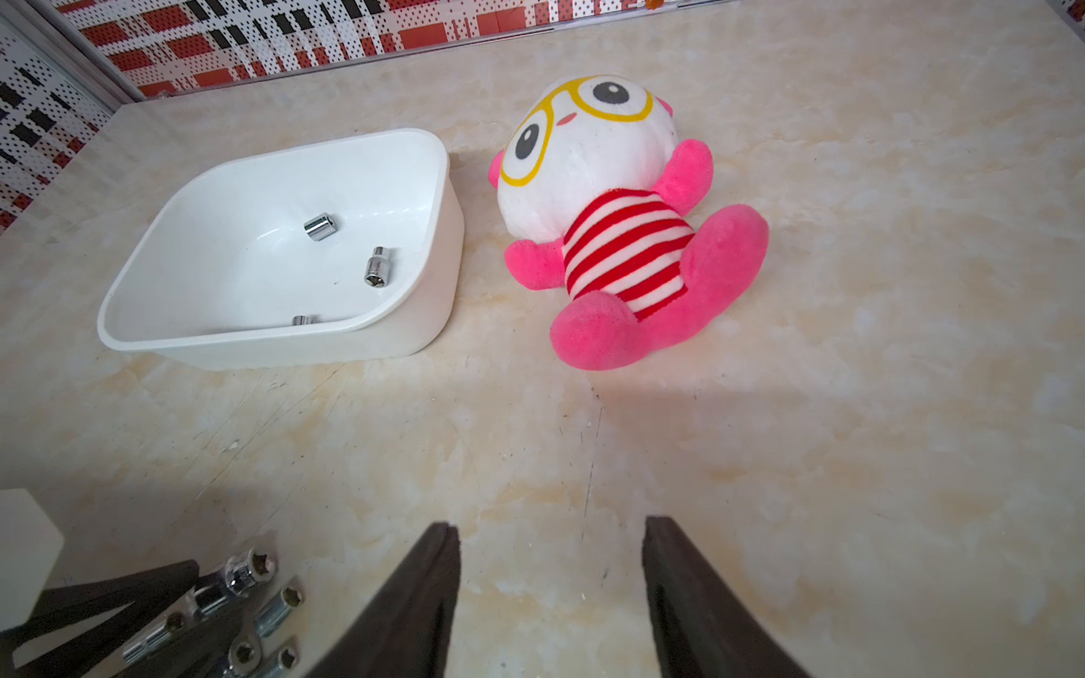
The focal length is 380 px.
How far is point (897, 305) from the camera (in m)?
0.23
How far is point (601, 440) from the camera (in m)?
0.23
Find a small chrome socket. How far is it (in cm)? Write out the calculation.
Location: (378, 269)
Endpoints: (375, 287), (380, 247)
Apparent size = sqrt((380 - 375)^2 + (287 - 247)^2) = 40 px
Physical size ≈ 3.3 cm
Depth = focal length * physical size / apparent size = 380 * 3.3 / 40 = 31.4 cm
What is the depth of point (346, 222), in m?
0.35
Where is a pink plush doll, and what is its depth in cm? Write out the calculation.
Location: (597, 179)
Endpoints: (527, 116), (696, 332)
Apparent size = sqrt((696 - 527)^2 + (332 - 116)^2) = 274 px
Physical size ≈ 16.4 cm
Depth = focal length * physical size / apparent size = 380 * 16.4 / 274 = 22.7 cm
